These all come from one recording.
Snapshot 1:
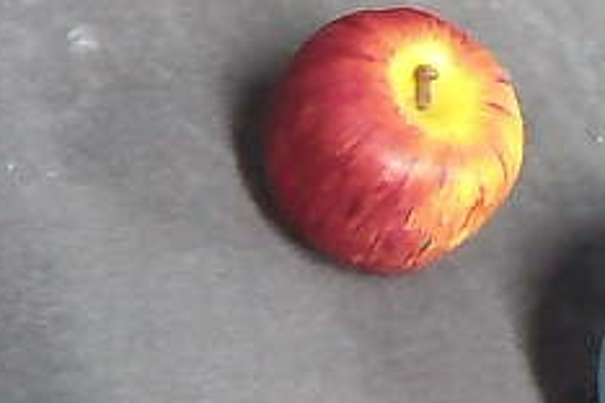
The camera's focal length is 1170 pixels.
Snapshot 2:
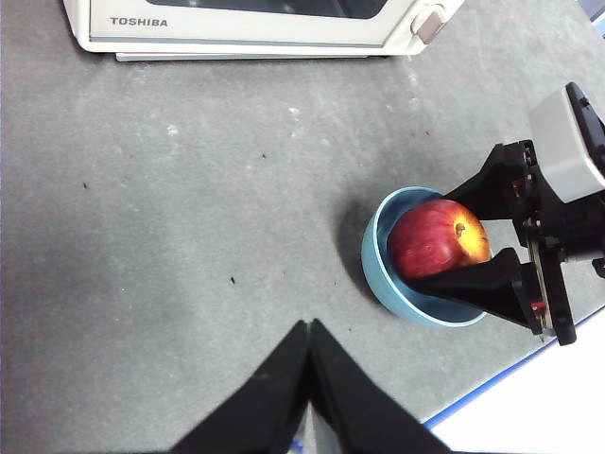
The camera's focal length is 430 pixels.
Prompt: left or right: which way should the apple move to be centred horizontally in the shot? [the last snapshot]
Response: Left.

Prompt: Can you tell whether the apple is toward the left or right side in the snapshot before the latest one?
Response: Right.

